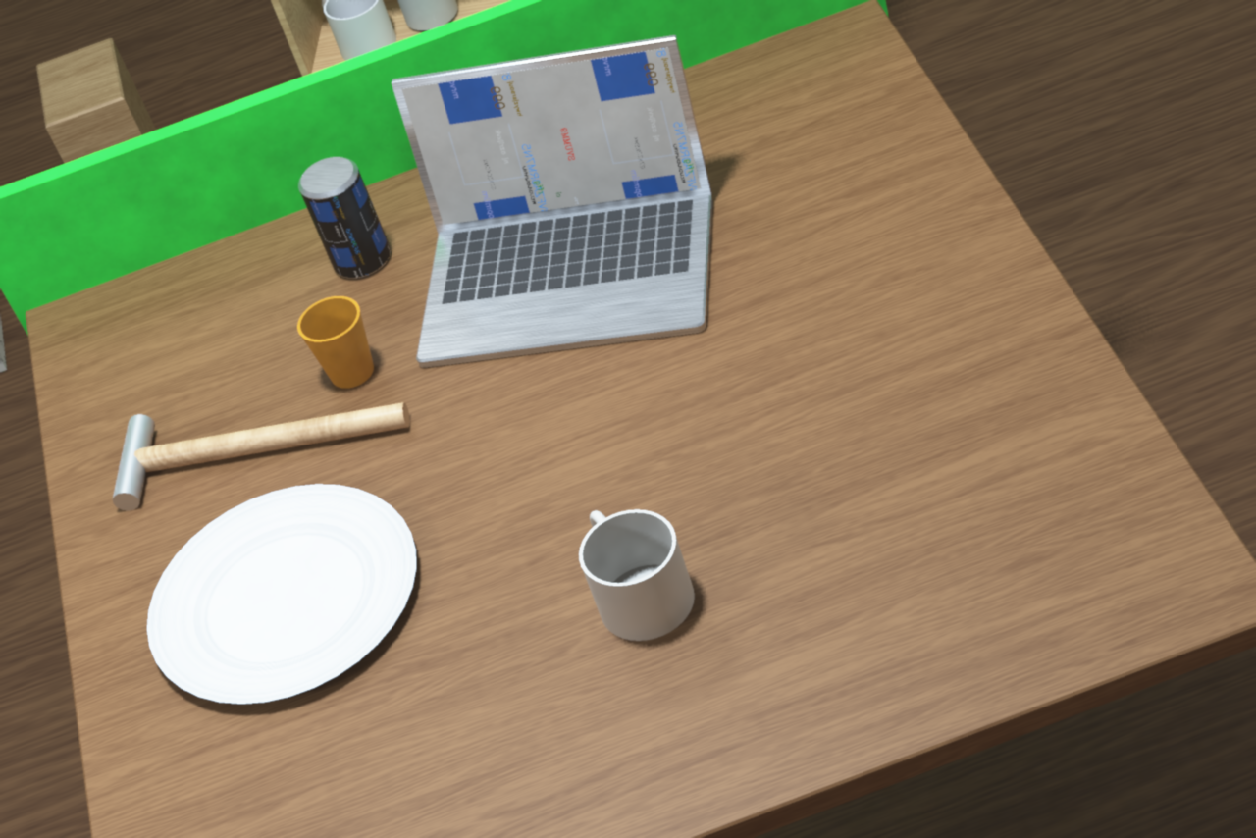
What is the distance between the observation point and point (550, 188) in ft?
8.02

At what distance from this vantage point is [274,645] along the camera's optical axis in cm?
213.6

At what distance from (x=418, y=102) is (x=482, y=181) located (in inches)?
4.35

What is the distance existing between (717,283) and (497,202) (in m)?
0.27

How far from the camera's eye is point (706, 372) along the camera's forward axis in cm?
226.0

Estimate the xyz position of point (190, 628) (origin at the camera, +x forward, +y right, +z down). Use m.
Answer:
(2.169, -0.411, 0.197)

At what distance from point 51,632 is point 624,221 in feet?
4.86

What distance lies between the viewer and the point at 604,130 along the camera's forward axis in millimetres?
2397

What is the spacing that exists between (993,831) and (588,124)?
3.508ft

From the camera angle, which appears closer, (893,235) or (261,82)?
(893,235)

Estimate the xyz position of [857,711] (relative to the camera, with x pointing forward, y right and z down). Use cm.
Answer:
(193.3, 19.2, 24.6)

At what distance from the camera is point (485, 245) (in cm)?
245.5

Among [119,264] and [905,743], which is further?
[119,264]

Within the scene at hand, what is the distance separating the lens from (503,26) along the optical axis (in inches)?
98.90

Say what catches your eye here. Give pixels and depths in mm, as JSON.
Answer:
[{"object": "laptop", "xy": [560, 201], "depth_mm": 2452}, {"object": "cup", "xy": [338, 340], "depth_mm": 2309}]

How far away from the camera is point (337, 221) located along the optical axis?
2.43 m

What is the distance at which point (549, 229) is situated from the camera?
96.44 inches

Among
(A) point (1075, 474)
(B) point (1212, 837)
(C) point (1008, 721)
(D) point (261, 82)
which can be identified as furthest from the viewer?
(D) point (261, 82)
